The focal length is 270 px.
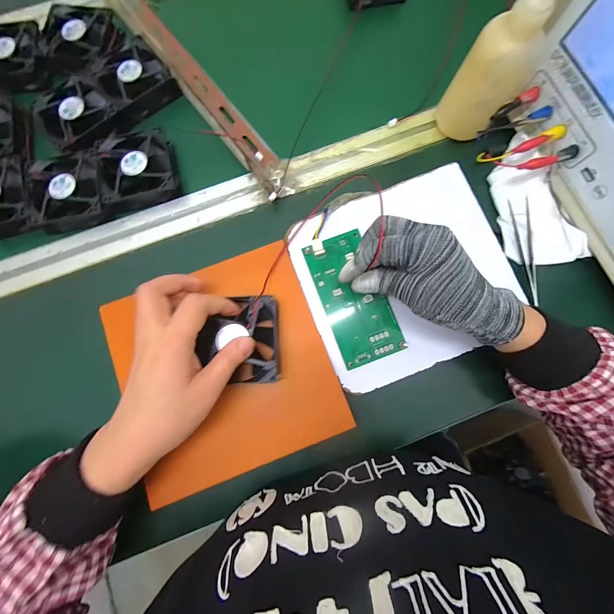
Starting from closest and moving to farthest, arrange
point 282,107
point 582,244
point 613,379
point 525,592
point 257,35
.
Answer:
point 525,592, point 613,379, point 582,244, point 257,35, point 282,107

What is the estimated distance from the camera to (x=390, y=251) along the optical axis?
217 millimetres

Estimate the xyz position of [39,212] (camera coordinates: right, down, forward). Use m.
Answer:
(-0.293, -0.103, 0.297)

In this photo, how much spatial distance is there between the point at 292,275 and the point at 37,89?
1.299 ft

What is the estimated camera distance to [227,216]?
0.315 m

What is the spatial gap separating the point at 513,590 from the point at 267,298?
0.244 metres

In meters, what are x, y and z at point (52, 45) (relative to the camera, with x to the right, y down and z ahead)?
(-0.317, -0.326, 0.339)

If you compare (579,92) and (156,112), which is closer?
(579,92)

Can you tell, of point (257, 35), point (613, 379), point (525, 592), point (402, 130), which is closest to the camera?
point (525, 592)

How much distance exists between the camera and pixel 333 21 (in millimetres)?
441

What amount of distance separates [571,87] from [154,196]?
0.435 metres

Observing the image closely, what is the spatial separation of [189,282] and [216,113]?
0.230 meters

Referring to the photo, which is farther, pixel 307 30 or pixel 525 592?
pixel 307 30

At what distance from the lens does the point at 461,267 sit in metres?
0.203

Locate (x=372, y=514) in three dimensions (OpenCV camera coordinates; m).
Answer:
(0.046, 0.144, 0.189)

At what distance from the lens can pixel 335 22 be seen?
44.2cm

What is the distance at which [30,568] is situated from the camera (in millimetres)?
180

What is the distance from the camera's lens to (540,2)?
217 mm

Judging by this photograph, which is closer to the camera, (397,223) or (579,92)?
(397,223)

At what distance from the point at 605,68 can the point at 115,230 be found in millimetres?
500

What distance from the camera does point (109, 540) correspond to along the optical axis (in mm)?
221

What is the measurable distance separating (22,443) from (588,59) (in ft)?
2.600

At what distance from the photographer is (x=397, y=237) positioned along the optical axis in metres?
0.215
